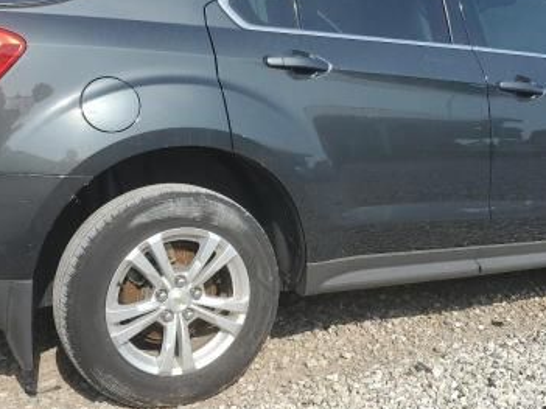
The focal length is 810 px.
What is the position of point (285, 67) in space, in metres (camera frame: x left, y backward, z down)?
(-0.05, -3.05, -0.52)

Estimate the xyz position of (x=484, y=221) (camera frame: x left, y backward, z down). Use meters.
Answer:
(-0.94, -3.54, 0.08)

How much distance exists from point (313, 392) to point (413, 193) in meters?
0.90

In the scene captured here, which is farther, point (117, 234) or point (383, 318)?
point (383, 318)

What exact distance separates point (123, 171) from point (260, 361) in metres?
1.04

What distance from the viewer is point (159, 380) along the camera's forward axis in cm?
295

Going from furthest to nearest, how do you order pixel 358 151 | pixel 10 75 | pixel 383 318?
pixel 383 318, pixel 358 151, pixel 10 75

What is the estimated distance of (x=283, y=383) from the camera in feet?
10.8

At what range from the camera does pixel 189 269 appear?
2.96 m

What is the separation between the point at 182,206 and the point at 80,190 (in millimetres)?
360

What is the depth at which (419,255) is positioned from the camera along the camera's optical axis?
344 centimetres

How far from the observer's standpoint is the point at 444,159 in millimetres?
3362

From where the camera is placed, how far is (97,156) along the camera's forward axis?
9.01ft

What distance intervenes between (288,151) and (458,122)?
817 millimetres

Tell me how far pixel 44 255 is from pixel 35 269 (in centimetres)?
25

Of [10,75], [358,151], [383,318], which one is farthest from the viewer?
[383,318]

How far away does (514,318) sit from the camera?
4.06 metres

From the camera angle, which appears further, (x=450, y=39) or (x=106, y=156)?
(x=450, y=39)

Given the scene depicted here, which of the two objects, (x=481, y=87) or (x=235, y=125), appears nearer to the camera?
(x=235, y=125)

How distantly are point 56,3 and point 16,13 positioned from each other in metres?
0.14

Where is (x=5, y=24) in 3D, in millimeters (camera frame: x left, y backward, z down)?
(874, -2675, -591)

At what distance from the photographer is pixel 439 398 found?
3081 millimetres

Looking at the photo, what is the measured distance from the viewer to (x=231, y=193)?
325 centimetres
